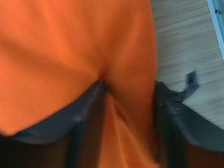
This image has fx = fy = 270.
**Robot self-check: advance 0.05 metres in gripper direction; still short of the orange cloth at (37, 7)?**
no

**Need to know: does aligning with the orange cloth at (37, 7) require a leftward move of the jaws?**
yes

